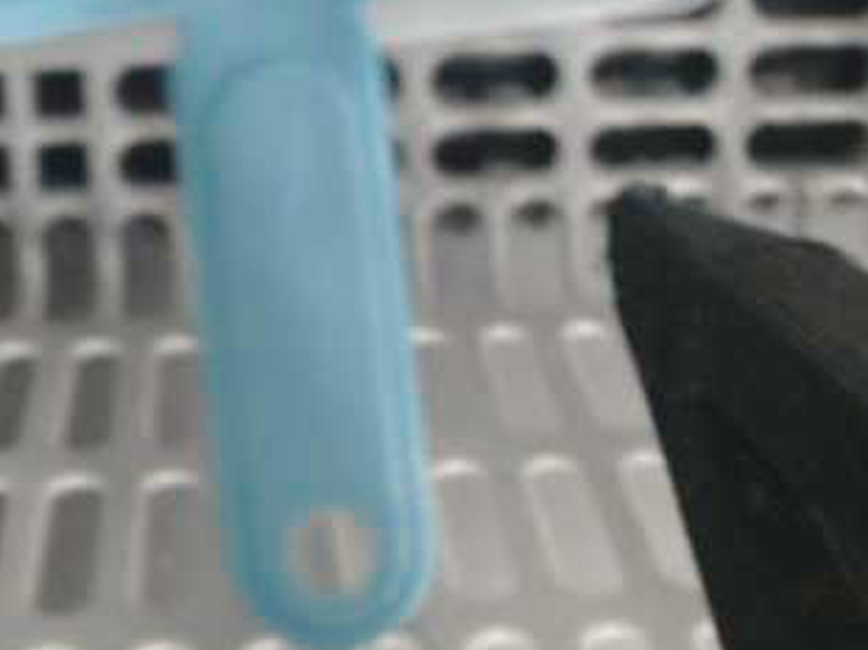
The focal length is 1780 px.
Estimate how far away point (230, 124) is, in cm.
21.1
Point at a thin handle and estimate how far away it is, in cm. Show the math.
Position in the image: (327, 511)
Endpoints: (206, 332), (408, 310)
Apparent span = sqrt((408 - 206)^2 + (332 - 310)^2) = 203 px
Actual span: about 2.5 cm
Depth = focal length * actual span / apparent span = 1780 * 2.5 / 203 = 21.9 cm
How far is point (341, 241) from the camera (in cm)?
21.2
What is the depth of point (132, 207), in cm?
32.0
